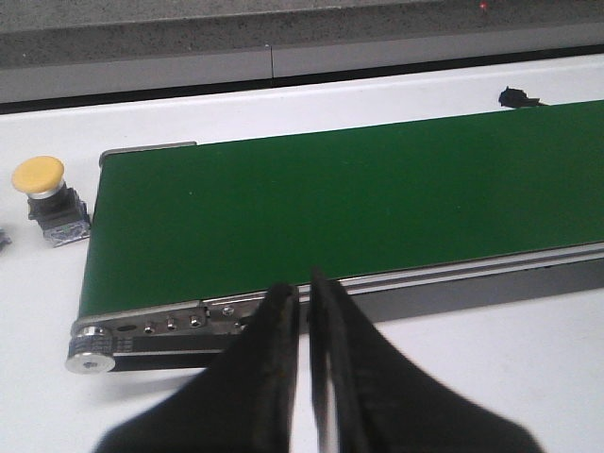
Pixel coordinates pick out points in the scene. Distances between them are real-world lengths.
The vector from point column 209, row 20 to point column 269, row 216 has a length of 25.4 centimetres.
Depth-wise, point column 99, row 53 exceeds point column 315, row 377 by 36.9 centimetres.
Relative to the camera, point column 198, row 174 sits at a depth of 37.3 centimetres.
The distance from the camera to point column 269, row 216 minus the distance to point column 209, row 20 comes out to -13.9 centimetres.
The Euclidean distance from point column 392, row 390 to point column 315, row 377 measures 5.9 centimetres.
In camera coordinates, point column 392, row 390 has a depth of 6.8 centimetres.
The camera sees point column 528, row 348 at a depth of 34.8 centimetres.
